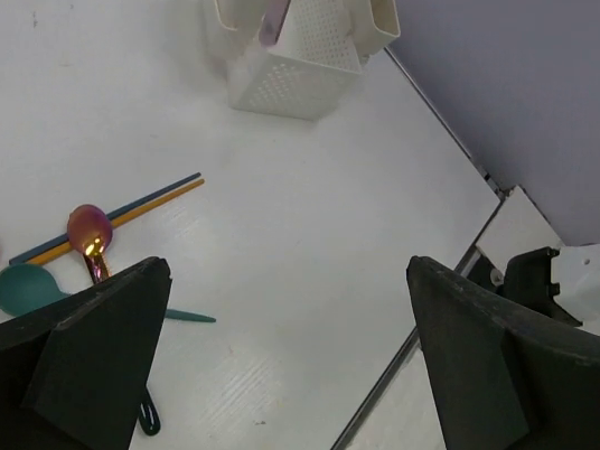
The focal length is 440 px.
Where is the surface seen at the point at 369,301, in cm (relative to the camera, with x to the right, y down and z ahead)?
(8.1, 8.9, 51.1)

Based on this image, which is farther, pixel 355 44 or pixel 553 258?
pixel 355 44

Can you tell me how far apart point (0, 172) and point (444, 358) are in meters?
0.388

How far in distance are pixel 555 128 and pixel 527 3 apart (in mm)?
190

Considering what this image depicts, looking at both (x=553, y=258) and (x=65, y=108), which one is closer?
(x=65, y=108)

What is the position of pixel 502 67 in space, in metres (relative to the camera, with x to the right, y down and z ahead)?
(0.316, -0.246, 0.671)

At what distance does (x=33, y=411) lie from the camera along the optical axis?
78 millimetres

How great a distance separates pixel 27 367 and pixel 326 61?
0.526 meters

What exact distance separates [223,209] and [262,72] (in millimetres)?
150

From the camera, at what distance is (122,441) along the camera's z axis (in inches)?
4.54

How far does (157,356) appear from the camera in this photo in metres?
0.375

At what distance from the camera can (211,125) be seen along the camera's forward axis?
0.485 m

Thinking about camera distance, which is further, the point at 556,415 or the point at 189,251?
the point at 189,251

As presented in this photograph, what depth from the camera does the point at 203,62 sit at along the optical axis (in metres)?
0.511

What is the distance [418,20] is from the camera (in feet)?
2.340

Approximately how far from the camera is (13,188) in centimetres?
36.4

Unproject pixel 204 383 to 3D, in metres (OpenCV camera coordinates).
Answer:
(-0.084, 0.139, 0.387)

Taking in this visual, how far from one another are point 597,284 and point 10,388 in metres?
0.470

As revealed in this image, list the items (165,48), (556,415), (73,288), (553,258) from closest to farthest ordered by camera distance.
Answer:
(556,415) < (73,288) < (553,258) < (165,48)

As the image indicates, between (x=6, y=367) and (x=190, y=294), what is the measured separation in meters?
0.343

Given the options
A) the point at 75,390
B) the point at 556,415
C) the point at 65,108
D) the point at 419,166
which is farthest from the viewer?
the point at 419,166

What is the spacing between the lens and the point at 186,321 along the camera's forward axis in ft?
1.304

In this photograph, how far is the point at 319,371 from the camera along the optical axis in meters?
0.447
